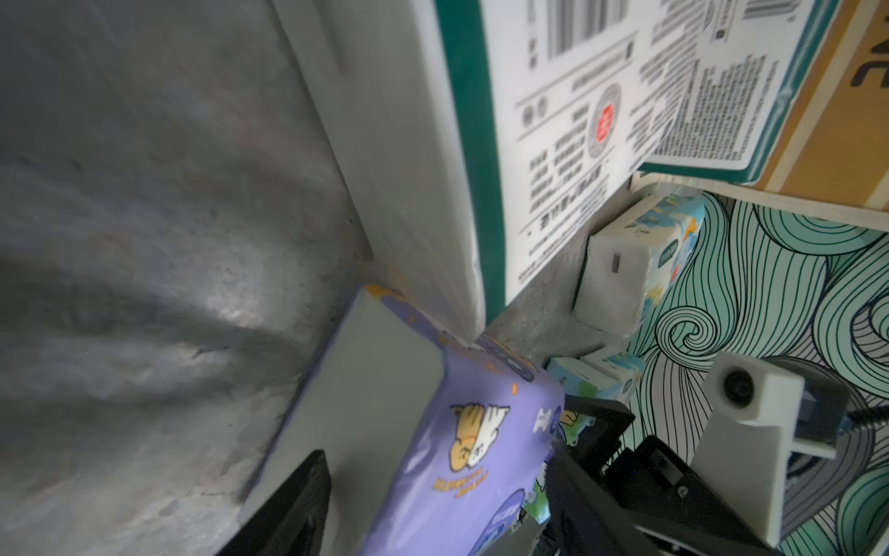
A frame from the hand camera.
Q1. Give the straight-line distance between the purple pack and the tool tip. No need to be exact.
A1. 2 cm

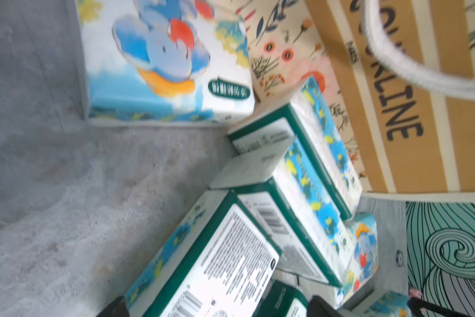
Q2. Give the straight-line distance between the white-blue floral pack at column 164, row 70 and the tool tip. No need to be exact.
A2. 14 cm

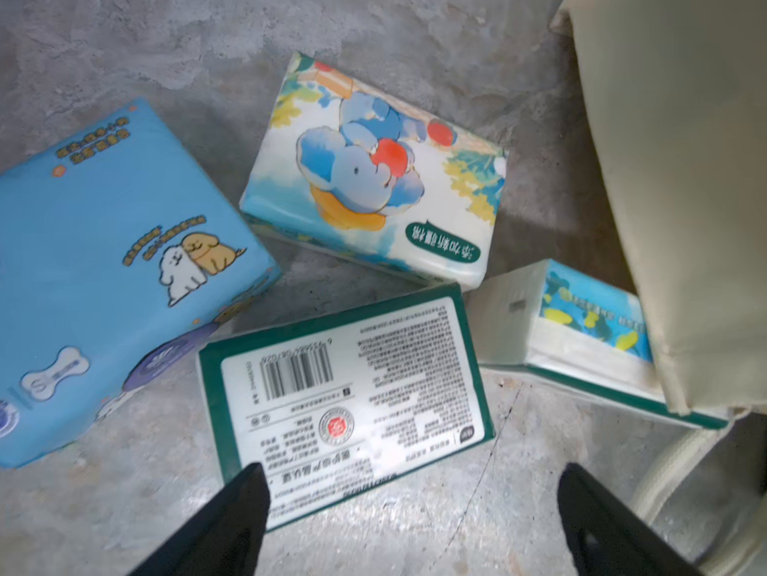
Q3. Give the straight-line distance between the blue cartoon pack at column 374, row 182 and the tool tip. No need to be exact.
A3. 14 cm

